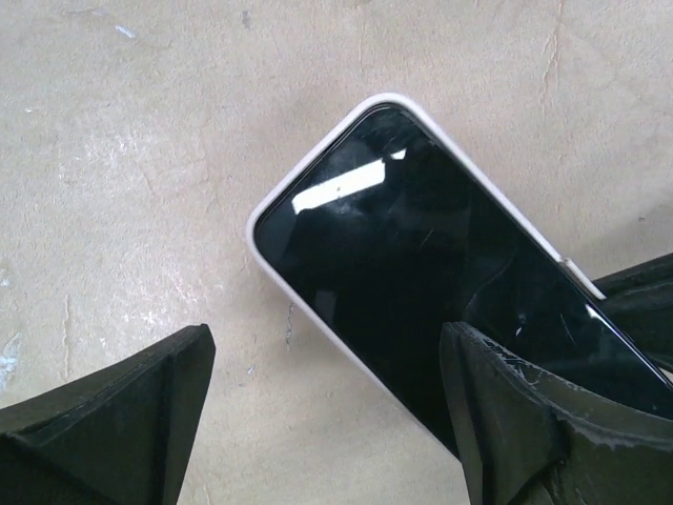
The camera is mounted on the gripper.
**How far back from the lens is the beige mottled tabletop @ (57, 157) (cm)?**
Roughly 20cm.

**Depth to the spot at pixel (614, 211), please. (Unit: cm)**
That's 22cm.

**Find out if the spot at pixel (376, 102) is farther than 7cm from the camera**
Yes

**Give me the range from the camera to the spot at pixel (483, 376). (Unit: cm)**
Depth: 11cm.

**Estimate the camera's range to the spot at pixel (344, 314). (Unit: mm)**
Roughly 155mm.

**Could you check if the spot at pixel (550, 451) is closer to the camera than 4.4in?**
Yes

